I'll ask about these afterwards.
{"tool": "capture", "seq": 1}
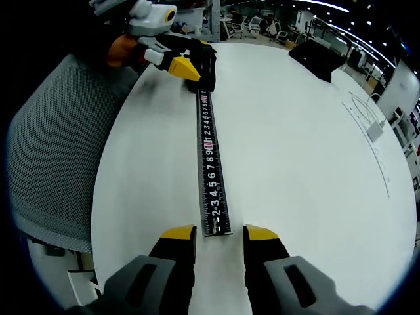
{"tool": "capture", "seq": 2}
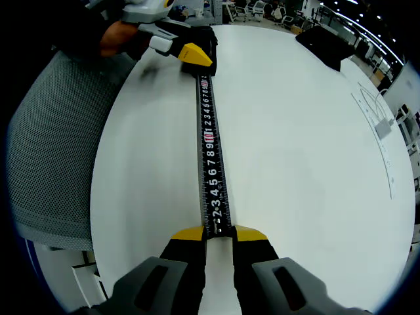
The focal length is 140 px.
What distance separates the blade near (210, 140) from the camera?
149 mm
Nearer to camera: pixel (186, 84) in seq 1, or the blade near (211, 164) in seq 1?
the blade near (211, 164) in seq 1
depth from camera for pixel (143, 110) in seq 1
222 mm
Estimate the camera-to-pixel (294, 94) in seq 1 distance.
240 mm
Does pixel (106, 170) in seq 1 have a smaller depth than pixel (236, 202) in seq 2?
no
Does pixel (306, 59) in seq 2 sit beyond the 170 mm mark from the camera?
yes
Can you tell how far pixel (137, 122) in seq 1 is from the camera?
207 mm
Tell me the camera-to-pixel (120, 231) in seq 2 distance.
123 mm
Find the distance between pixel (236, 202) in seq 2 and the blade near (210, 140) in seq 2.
70 mm
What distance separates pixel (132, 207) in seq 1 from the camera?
140 mm
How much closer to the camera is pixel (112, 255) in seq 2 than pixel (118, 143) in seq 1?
78 mm
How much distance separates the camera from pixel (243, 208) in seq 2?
131 mm
